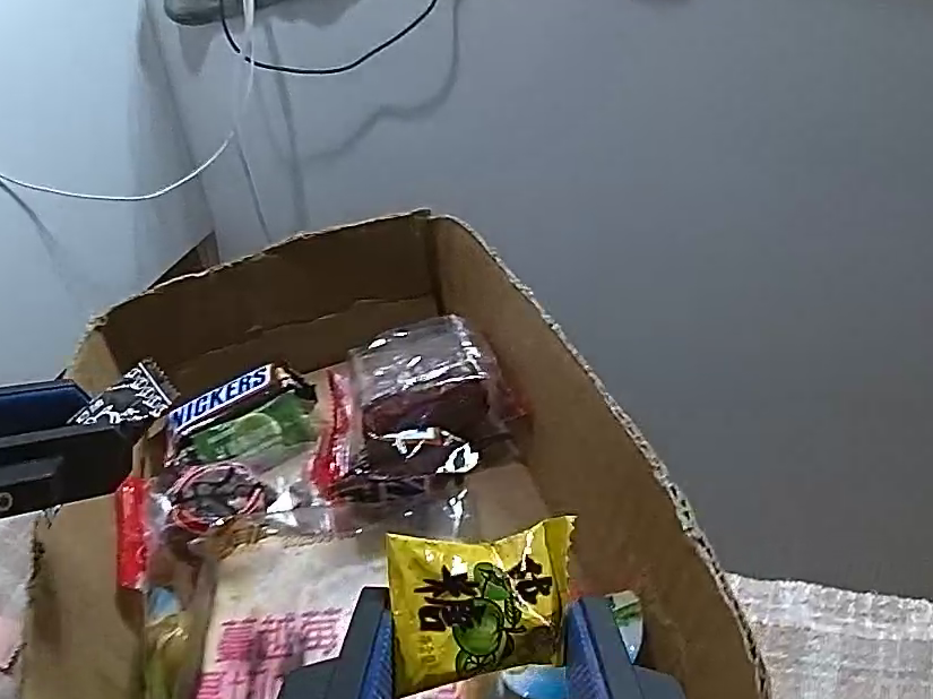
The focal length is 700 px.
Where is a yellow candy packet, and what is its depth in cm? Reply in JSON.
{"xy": [473, 607], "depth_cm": 11.4}
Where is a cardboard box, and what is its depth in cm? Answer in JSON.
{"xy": [316, 295], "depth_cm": 30.4}
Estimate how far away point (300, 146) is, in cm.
63.4
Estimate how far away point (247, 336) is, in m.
0.30
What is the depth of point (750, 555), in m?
0.80
